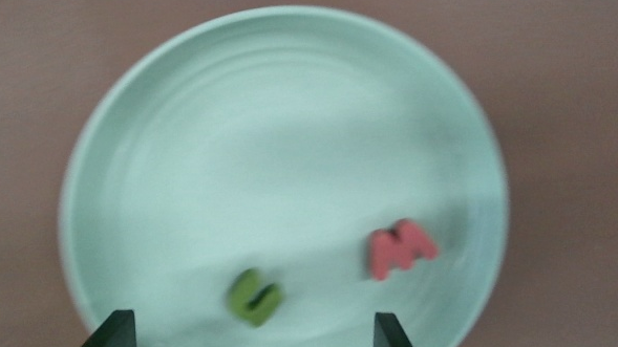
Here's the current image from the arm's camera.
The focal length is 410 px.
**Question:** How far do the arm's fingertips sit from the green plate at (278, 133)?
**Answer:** About 8.5 cm from the green plate at (278, 133).

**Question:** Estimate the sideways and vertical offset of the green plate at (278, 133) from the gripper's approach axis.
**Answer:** It's 0.8 cm right and 7.5 cm up in the gripper's frame.

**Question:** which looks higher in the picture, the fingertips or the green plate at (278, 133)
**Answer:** The green plate at (278, 133) is higher in the picture.

